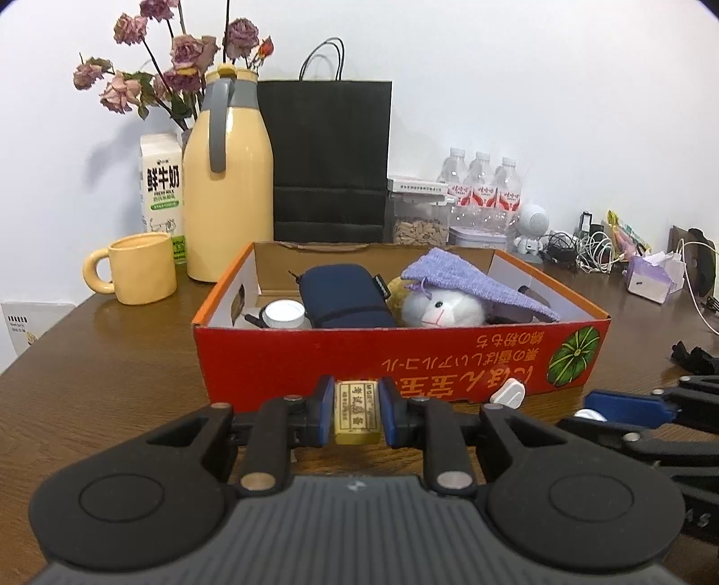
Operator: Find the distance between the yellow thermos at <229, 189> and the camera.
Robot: approx. 0.405 m
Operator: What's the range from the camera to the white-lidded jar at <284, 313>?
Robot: approx. 0.249 m
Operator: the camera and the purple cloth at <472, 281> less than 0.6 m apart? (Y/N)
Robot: Y
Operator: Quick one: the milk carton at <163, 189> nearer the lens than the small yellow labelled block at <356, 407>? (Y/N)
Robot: N
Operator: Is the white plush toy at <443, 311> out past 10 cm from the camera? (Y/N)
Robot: Y
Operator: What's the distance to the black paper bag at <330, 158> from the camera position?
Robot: approx. 0.539 m
